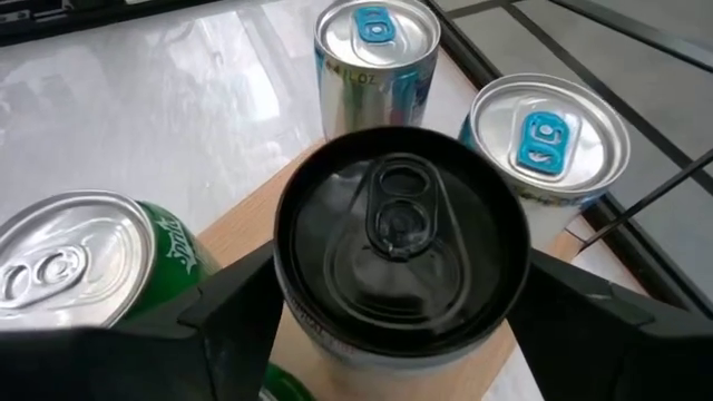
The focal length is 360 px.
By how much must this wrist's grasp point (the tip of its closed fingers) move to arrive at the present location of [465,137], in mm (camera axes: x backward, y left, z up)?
(-25, -30, 42)

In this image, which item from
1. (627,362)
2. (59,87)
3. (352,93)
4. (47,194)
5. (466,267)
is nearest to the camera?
(627,362)

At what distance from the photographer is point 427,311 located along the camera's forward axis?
0.08 metres

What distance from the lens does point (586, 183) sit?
11.7cm

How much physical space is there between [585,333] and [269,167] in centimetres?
29.6

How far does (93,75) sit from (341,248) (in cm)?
44.2

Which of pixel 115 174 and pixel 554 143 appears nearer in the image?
pixel 554 143

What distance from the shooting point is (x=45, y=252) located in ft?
0.37

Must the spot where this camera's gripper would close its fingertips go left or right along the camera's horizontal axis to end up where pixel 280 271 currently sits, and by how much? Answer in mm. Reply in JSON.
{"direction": "left", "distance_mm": 28}

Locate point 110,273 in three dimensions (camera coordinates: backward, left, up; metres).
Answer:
(-0.108, 0.074, -0.022)

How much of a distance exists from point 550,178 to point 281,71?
0.34m

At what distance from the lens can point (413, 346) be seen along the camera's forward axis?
8.0cm

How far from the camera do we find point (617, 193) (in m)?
0.31

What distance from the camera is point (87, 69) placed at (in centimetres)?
39.7

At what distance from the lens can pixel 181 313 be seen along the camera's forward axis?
0.06 meters

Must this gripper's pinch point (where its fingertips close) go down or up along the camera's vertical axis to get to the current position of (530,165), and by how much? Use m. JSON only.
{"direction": "up", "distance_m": 0.030}

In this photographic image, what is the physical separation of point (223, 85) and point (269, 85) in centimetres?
4.9

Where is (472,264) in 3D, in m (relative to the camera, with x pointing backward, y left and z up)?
(-0.089, -0.029, -0.016)

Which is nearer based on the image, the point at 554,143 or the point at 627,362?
the point at 627,362

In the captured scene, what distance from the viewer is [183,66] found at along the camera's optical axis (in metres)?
0.40

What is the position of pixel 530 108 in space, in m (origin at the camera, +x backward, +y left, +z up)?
(-0.131, -0.064, 0.034)

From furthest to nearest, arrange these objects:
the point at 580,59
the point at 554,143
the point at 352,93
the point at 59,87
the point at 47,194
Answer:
the point at 580,59, the point at 59,87, the point at 47,194, the point at 352,93, the point at 554,143

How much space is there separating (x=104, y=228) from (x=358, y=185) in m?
0.09

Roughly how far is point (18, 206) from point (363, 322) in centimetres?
37.1

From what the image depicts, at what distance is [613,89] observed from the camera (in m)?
1.60

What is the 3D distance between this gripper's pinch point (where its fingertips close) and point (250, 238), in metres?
0.16
